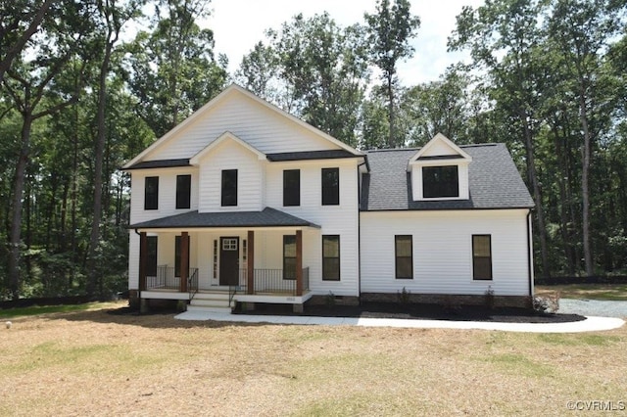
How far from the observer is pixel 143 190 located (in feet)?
57.2

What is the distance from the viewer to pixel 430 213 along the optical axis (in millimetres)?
15289

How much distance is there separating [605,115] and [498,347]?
2759cm

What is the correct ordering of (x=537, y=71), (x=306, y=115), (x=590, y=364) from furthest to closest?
(x=306, y=115) → (x=537, y=71) → (x=590, y=364)

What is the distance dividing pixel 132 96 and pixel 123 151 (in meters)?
5.55

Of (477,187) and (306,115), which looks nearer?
(477,187)

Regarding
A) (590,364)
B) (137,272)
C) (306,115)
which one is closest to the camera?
(590,364)

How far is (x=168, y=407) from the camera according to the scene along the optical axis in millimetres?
5699

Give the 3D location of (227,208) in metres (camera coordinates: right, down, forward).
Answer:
(-3.57, 0.02, 15.72)

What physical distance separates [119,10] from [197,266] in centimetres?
1514

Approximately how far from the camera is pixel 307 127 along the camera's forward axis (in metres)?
15.9

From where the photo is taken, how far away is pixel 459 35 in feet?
91.8

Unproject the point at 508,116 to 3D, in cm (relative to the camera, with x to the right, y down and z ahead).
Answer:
(1640, -768, 3162)

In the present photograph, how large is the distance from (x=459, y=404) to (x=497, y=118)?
3051cm

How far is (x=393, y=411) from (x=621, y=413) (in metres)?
3.23

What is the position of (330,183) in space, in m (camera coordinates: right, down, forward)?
(0.71, -1.04, 15.66)

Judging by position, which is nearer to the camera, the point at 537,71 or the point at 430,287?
the point at 430,287

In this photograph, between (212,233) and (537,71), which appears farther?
(537,71)

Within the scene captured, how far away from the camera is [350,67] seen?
31516 millimetres

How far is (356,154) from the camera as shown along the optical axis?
49.6 feet

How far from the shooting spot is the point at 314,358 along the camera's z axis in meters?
8.29

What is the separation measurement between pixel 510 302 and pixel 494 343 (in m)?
5.67

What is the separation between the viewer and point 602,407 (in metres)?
5.55
